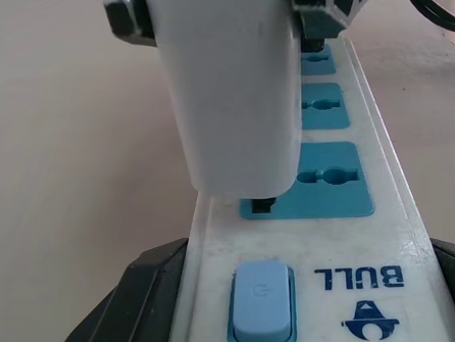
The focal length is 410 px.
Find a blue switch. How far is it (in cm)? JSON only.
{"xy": [262, 304], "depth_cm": 7.6}
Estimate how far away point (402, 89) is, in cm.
21.5
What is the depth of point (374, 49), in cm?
25.1
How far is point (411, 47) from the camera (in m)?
0.252
